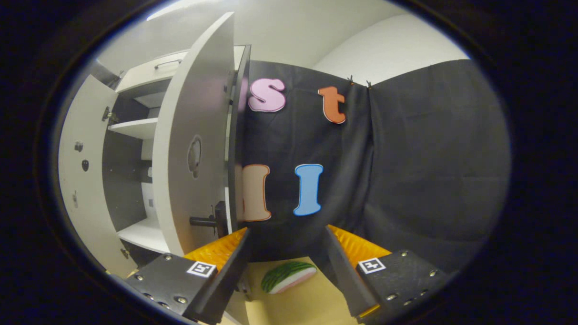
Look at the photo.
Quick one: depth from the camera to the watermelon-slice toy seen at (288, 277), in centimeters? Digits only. 48.6
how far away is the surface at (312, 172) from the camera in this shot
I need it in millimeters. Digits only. 795
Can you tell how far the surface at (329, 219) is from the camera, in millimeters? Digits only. 827
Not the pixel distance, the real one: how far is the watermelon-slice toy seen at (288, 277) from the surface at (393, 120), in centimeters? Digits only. 112.5
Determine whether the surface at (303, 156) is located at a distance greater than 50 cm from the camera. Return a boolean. true
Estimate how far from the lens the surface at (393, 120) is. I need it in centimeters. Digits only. 77.0
